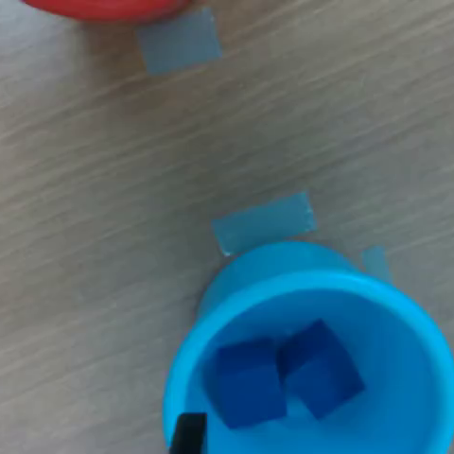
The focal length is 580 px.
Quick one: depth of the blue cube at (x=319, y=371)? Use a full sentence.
The blue cube at (x=319, y=371) lies at roughly 24.2 centimeters from the camera.
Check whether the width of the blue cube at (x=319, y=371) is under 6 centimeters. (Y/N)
Y
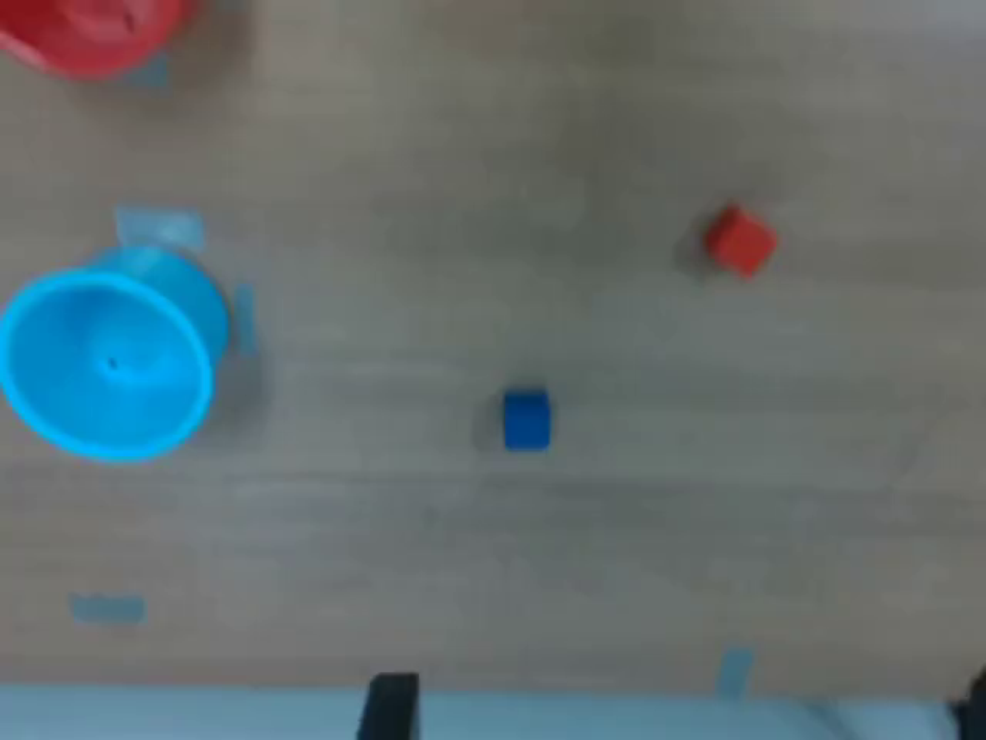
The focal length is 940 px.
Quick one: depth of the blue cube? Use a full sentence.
The blue cube lies at roughly 52.3 centimeters from the camera.
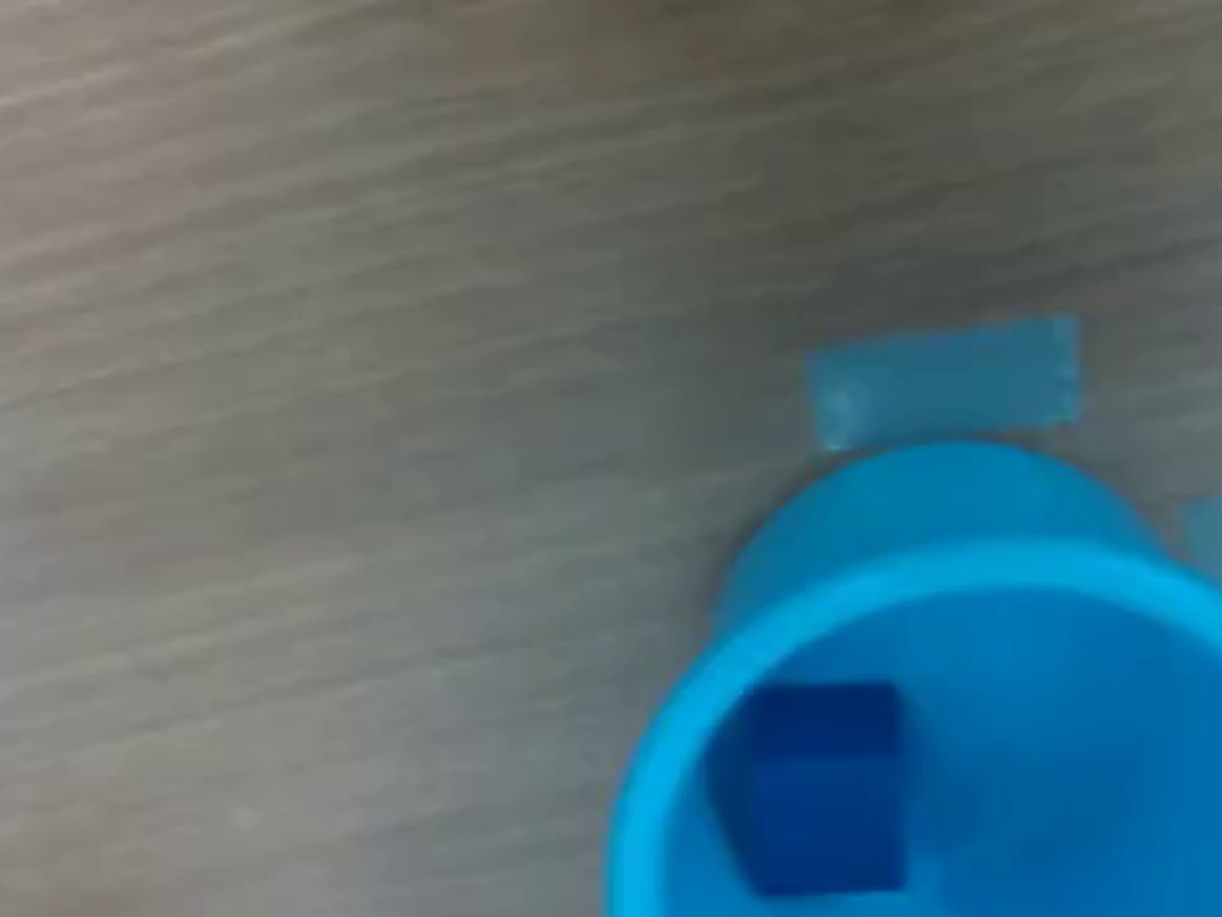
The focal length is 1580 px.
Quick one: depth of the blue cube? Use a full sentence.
The blue cube lies at roughly 25.1 centimeters from the camera.
